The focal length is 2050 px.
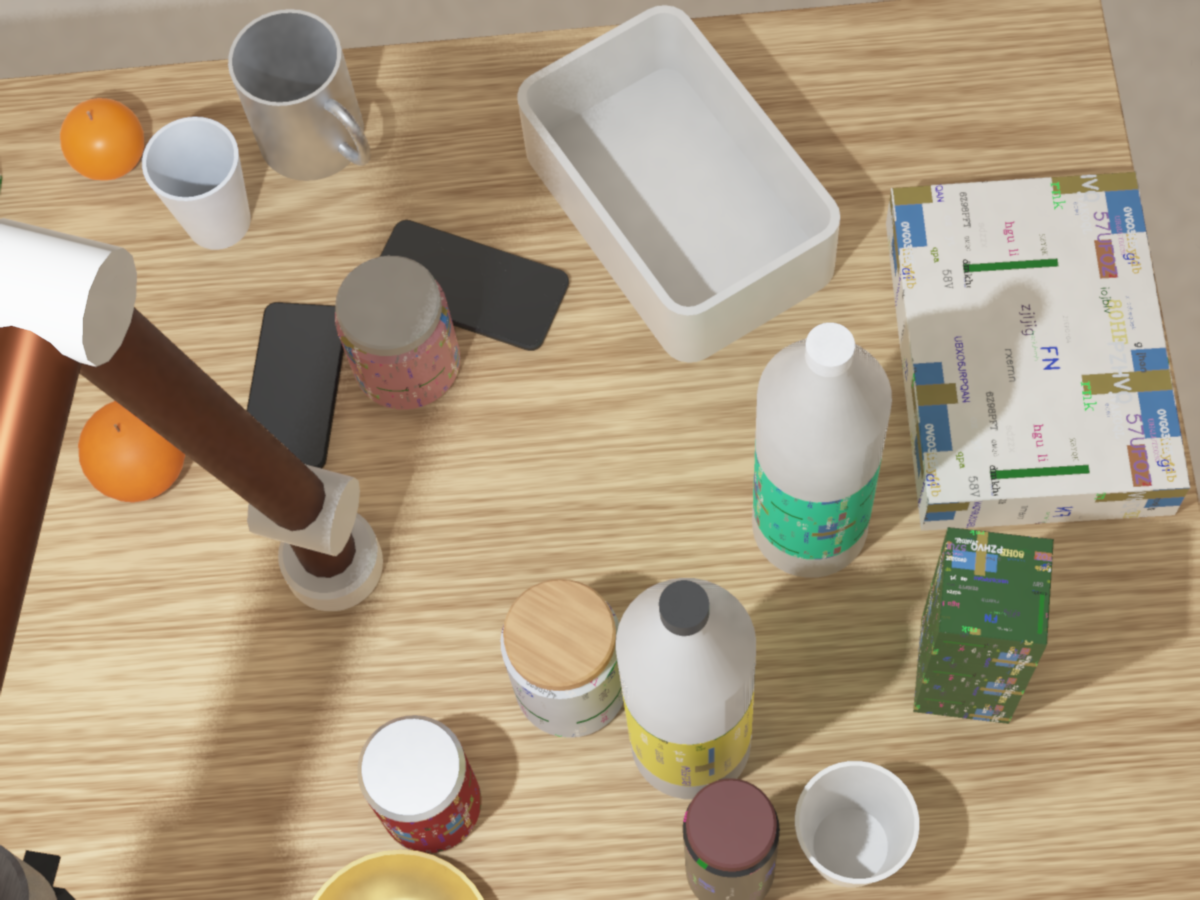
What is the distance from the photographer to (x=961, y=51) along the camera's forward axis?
1.715m

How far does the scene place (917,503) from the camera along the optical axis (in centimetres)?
156.0

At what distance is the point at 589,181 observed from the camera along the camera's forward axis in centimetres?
168.2

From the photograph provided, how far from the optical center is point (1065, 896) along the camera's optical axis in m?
1.440

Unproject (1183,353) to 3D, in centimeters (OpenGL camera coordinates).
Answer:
(65.1, 10.8, -228.7)

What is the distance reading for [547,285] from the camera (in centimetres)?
164.1

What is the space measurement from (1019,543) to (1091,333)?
0.270m

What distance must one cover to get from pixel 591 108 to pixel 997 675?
609 mm

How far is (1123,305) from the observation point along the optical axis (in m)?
1.552

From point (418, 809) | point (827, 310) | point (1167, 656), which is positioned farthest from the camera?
point (827, 310)

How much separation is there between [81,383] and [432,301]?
31.6 centimetres

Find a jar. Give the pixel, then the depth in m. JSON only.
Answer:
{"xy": [563, 657], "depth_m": 1.394}

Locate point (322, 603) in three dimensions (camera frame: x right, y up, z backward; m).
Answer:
(-0.207, -0.115, -1.531)

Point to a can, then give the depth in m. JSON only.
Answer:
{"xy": [419, 783], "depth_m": 1.384}

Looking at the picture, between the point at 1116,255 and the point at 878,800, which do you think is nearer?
the point at 878,800

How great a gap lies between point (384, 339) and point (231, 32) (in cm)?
113.5

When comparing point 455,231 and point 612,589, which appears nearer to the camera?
point 612,589

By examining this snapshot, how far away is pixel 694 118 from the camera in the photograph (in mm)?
1700

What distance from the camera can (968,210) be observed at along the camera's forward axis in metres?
1.591
